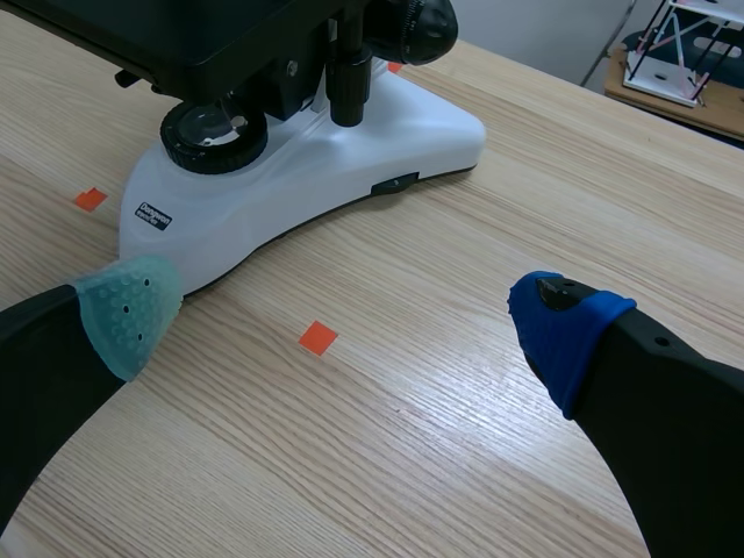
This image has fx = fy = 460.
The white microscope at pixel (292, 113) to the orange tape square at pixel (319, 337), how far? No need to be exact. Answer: About 151 mm.
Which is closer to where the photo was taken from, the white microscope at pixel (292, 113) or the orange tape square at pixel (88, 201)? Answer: The white microscope.
